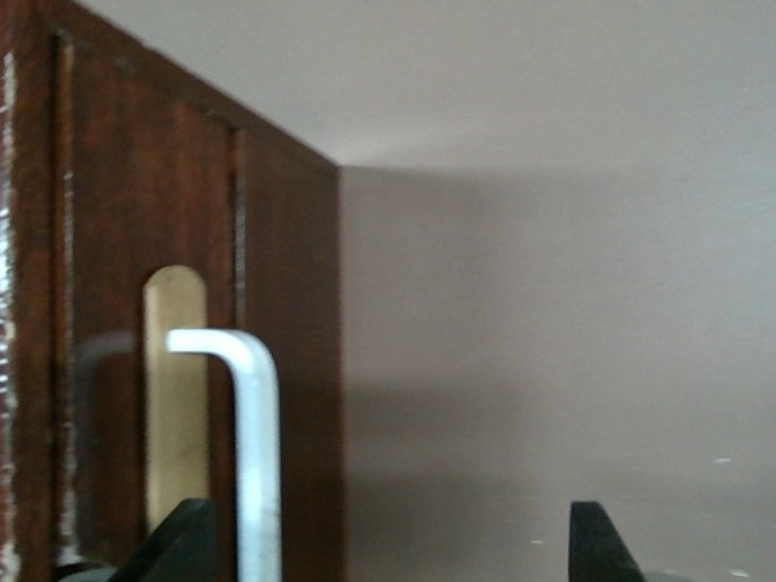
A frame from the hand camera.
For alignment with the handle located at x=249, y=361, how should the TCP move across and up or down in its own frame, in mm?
Left: 44 millimeters; up: 44 millimeters.
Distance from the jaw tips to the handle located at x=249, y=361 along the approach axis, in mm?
~20 millimeters.
